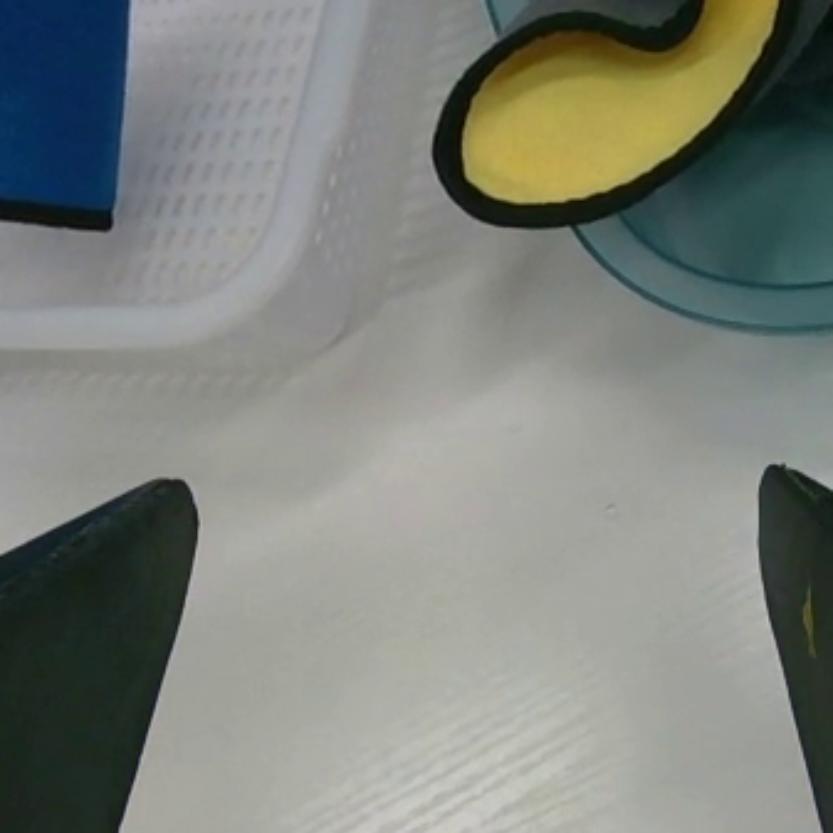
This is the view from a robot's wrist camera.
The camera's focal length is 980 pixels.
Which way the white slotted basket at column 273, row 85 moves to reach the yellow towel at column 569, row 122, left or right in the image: right.
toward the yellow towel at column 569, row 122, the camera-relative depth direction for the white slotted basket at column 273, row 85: closer
